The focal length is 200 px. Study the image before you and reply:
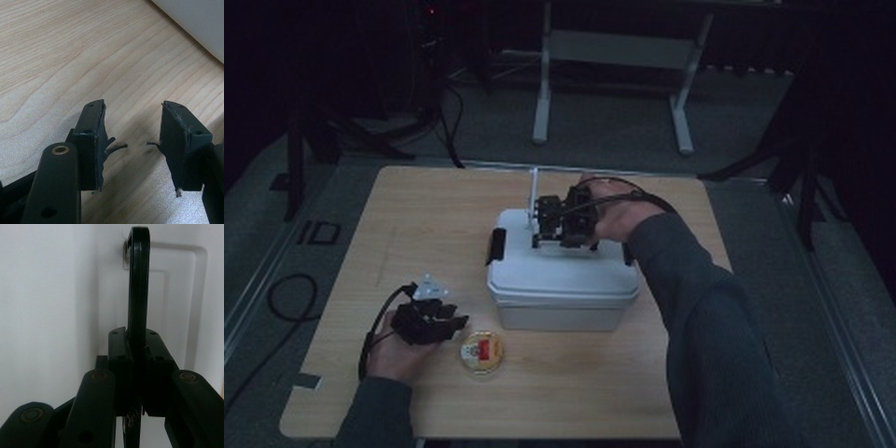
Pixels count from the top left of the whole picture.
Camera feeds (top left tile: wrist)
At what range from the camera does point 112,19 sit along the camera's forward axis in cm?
14.5

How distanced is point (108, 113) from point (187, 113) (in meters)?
0.047

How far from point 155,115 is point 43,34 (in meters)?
0.091

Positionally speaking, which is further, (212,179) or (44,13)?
(44,13)

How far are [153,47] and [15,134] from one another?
10.3cm

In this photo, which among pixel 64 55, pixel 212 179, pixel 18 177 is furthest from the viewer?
pixel 64 55

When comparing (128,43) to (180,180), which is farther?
(128,43)

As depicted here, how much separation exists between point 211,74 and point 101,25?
8.2 cm

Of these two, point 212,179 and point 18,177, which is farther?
point 18,177

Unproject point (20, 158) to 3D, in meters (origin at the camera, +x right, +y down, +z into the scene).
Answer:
(-0.047, 0.023, 0.103)

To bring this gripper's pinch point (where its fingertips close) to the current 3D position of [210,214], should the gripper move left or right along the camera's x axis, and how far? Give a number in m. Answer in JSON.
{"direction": "right", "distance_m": 0.021}

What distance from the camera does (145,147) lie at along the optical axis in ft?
0.361

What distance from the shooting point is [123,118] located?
116 mm

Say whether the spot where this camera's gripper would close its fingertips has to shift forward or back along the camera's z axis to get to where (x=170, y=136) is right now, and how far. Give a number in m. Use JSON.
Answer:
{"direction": "back", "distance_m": 0.028}

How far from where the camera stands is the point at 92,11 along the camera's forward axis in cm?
14.6

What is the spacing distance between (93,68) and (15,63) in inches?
1.89

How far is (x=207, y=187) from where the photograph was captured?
0.227 ft

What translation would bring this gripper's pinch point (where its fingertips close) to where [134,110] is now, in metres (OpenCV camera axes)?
(0.001, -0.007, 0.006)

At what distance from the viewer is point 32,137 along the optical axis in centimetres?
10.7

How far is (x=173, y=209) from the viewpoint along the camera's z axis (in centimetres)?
9.9

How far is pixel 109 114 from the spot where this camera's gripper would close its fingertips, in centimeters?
1.4

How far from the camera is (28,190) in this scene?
66 millimetres

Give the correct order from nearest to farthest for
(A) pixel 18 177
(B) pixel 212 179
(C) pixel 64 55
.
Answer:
(B) pixel 212 179, (A) pixel 18 177, (C) pixel 64 55

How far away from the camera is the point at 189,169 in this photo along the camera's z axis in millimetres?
73

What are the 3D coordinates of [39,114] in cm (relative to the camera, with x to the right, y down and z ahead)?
(-4.0, 0.1, 11.3)

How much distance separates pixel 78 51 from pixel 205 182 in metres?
0.104

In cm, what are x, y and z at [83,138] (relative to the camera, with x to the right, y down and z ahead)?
(-1.0, 0.9, 7.1)
